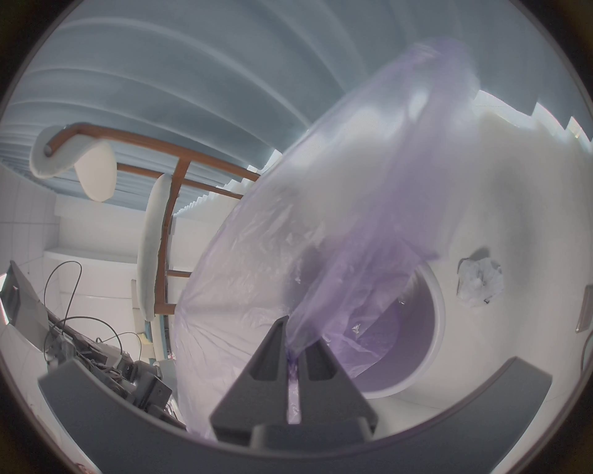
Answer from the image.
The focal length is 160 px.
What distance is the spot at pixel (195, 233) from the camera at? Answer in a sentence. The camera sees the spot at pixel (195, 233) at a depth of 1312 mm.
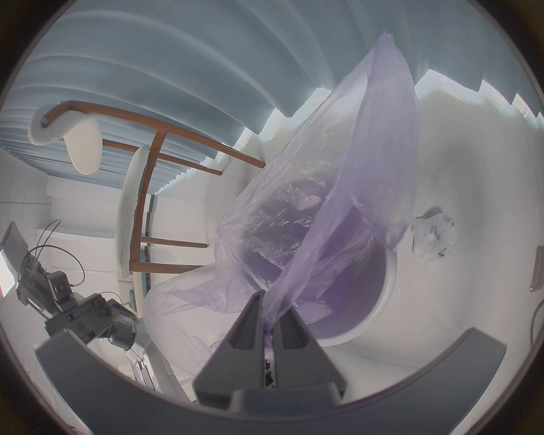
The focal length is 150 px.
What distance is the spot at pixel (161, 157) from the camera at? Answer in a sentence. The camera sees the spot at pixel (161, 157) at a depth of 538 mm.
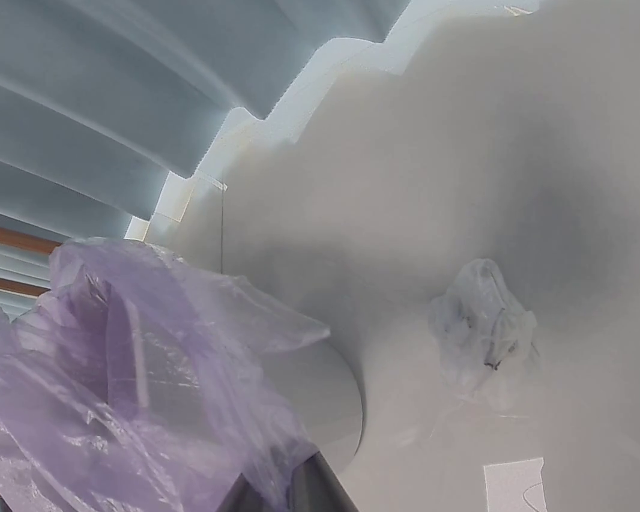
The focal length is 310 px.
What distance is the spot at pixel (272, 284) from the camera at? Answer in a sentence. The camera sees the spot at pixel (272, 284) at a depth of 403 mm.
